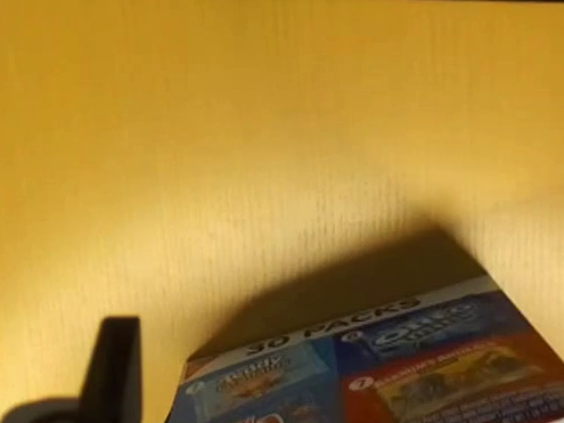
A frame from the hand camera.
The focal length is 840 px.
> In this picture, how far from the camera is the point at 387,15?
About 56.9 cm
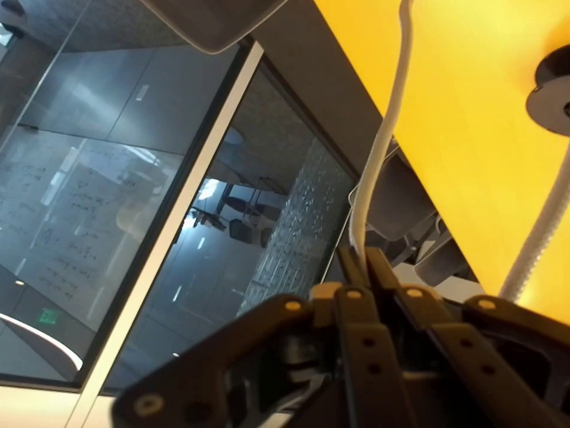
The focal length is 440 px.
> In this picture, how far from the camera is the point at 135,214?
About 289.3 cm
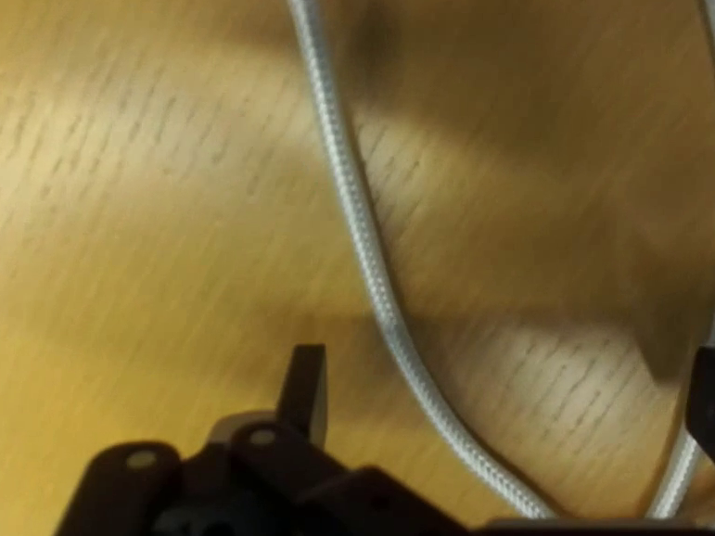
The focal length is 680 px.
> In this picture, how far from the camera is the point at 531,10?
About 14.8 cm
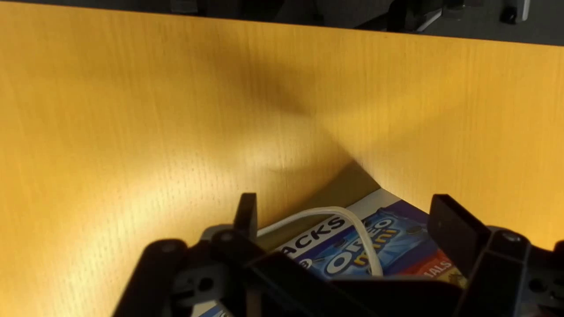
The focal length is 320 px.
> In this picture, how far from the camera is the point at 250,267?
About 9.2 cm
